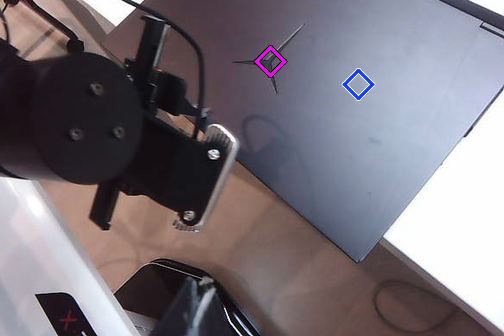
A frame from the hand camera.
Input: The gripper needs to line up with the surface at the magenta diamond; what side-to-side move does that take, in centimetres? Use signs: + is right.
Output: +4
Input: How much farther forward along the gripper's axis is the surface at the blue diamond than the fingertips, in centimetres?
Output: 27
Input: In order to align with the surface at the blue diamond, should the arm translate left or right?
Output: right
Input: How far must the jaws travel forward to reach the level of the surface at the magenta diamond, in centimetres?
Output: 31
